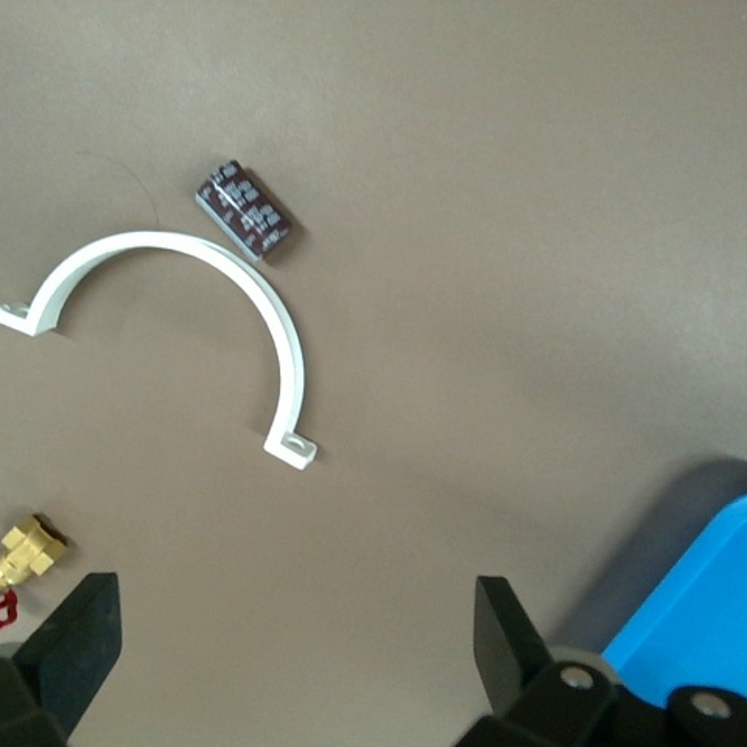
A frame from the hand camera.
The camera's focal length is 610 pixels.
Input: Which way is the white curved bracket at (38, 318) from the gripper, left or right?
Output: left
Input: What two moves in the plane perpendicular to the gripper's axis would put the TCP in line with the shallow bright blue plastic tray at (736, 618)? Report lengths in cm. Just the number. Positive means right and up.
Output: 25.3, -9.9
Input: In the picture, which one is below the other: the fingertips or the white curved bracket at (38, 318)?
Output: the fingertips
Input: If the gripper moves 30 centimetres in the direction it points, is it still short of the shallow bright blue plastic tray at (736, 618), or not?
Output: no
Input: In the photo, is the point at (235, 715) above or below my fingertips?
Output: below
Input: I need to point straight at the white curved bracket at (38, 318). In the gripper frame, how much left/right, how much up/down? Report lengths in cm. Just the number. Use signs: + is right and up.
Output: -15.8, 8.2
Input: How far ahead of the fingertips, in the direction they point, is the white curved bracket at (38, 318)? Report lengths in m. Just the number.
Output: 0.184
